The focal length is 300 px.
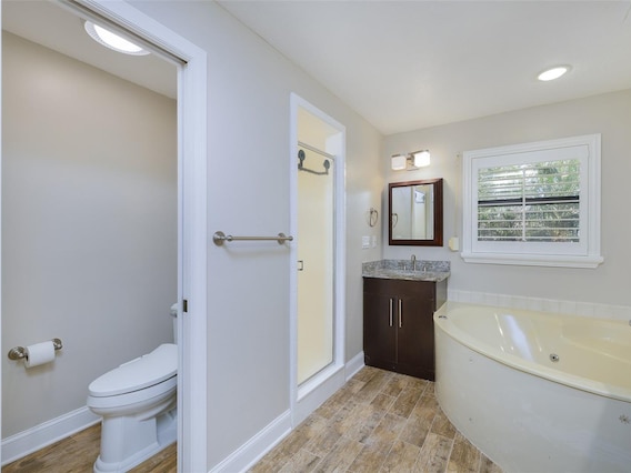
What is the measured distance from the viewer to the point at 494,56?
1.82 meters

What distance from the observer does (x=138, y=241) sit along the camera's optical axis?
90.4 inches

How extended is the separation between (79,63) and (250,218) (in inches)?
62.8

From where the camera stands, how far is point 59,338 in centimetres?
193

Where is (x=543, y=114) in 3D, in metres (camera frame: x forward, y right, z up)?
(2.48, 1.97, 1.05)

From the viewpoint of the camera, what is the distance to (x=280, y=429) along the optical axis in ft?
6.03

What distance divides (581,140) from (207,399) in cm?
322

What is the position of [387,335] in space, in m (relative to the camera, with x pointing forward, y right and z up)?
(2.74, 0.67, -0.92)

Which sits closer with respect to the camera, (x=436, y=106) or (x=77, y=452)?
(x=77, y=452)

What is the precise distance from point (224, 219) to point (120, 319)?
137 centimetres

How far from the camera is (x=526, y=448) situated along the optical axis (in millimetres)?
1522

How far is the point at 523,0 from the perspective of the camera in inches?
54.2

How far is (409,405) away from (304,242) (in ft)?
4.82

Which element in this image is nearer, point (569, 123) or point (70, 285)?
point (70, 285)

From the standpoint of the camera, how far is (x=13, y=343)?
69.0 inches

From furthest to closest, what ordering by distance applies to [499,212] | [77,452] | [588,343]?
[499,212]
[588,343]
[77,452]

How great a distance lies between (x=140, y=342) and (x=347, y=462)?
172cm

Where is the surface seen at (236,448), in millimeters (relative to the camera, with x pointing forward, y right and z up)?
(1569, -411, -1103)

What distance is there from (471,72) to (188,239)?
2.11 meters

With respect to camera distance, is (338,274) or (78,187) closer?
(78,187)

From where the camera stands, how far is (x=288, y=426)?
190cm

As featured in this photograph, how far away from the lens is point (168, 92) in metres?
2.41

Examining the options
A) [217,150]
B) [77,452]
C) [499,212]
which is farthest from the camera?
[499,212]
